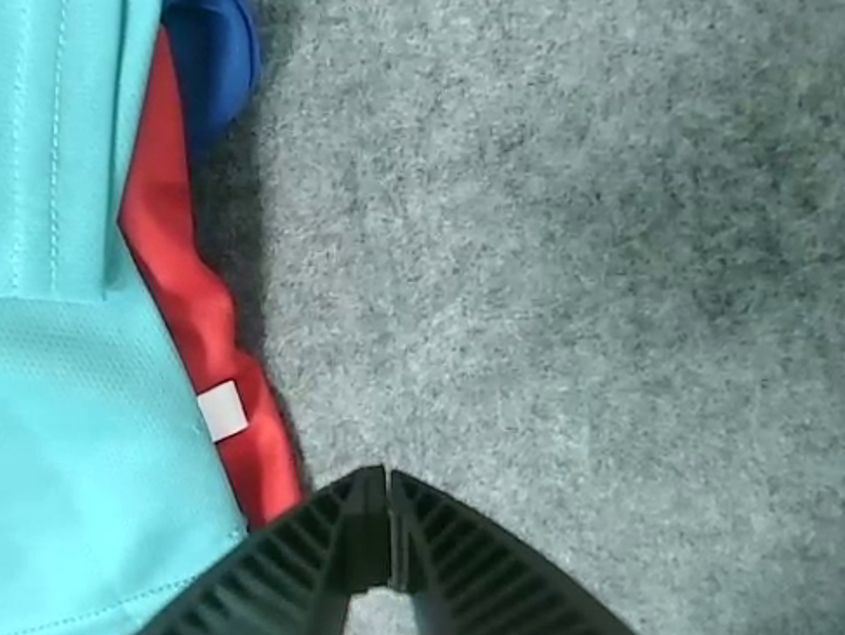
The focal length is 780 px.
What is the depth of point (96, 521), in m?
0.20
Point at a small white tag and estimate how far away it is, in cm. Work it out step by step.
Location: (223, 409)
Edge pixels: (214, 388), (232, 433)
Size in the image = √((232 − 214)² + (433 − 388)²) = 48 px
Actual size ≈ 1.3 cm
Depth = focal length × actual size ÷ size in the image = 780 × 1.3 ÷ 48 = 21.1 cm
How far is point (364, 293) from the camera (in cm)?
21.0
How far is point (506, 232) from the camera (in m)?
0.20
